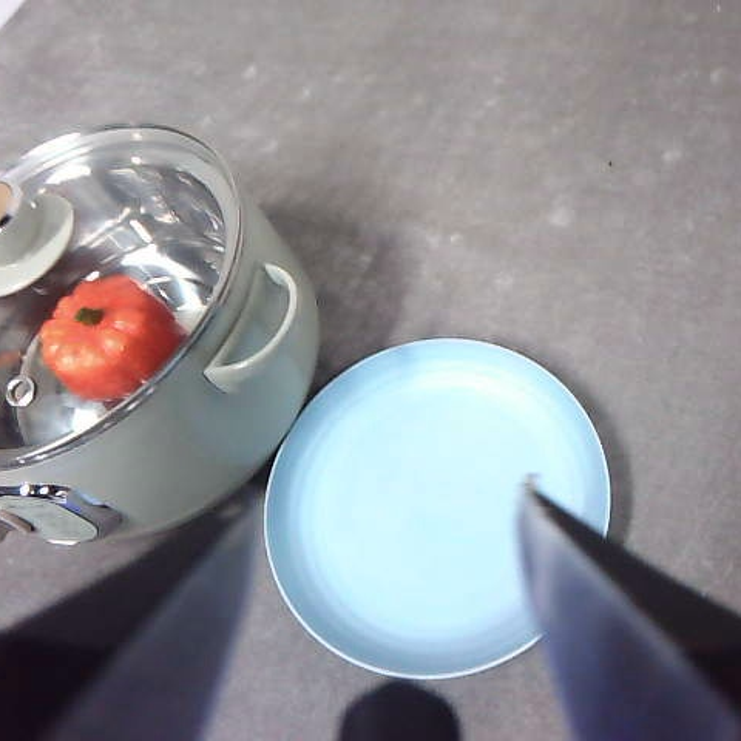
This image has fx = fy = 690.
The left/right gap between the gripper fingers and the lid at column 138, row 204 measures 16.9cm to the left.
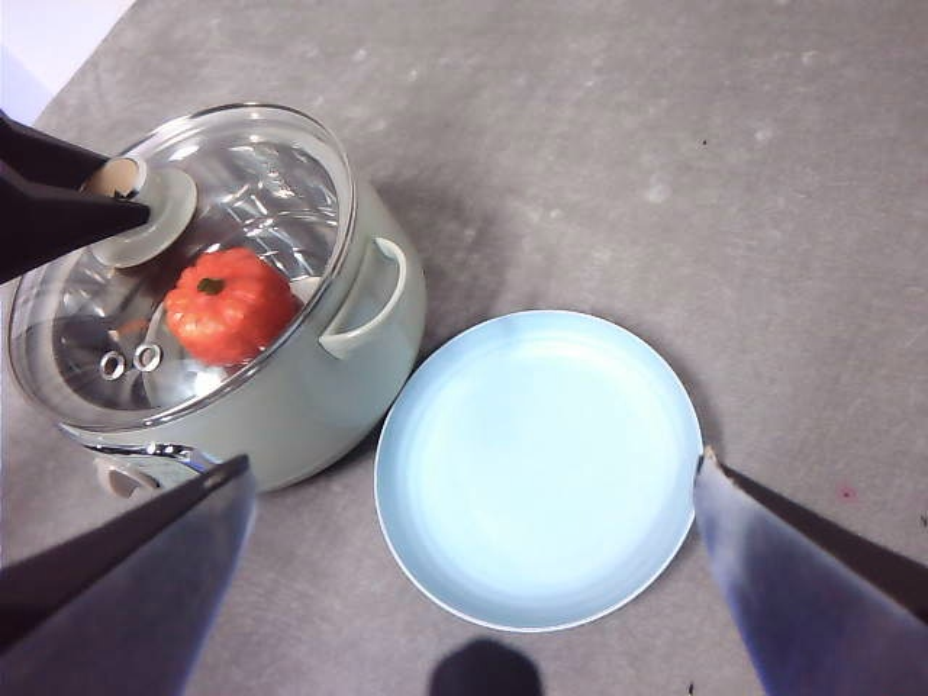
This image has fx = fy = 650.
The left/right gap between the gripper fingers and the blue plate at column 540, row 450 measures 4.2cm to the right.
